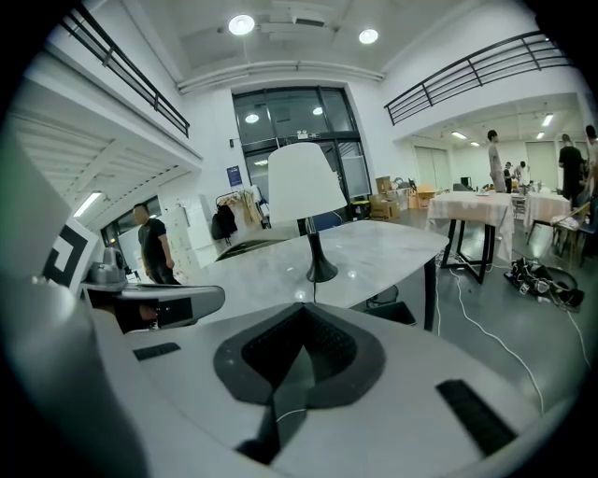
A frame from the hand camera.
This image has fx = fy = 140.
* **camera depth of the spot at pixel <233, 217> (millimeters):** 3119
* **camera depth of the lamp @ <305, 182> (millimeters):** 292
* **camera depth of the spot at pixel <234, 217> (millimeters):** 3133
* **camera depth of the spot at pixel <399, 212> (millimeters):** 3262
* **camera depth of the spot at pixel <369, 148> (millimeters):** 3392
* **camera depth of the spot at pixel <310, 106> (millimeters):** 3309
